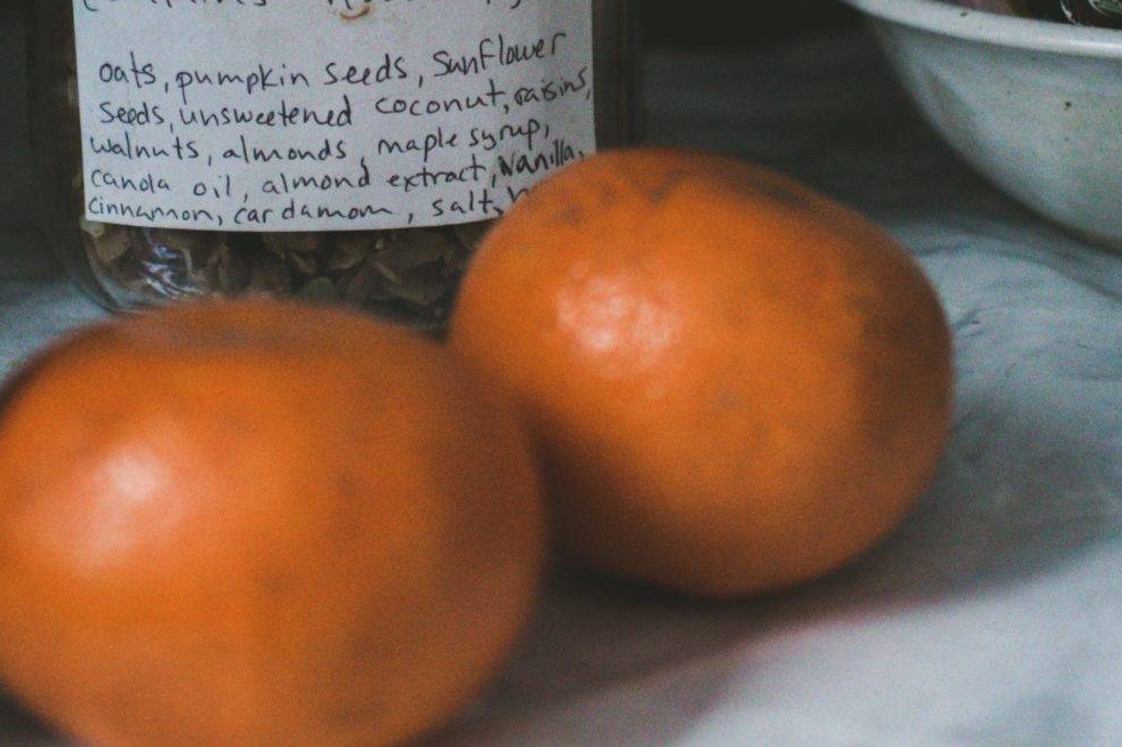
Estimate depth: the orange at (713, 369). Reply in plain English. 0.483 meters, roughly.
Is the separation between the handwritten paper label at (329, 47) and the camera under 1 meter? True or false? True
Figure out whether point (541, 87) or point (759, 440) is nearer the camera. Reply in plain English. Should be point (759, 440).
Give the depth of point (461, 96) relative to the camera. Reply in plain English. It's roughly 0.561 meters from the lens.
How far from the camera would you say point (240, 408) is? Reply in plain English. Roughly 0.454 meters.
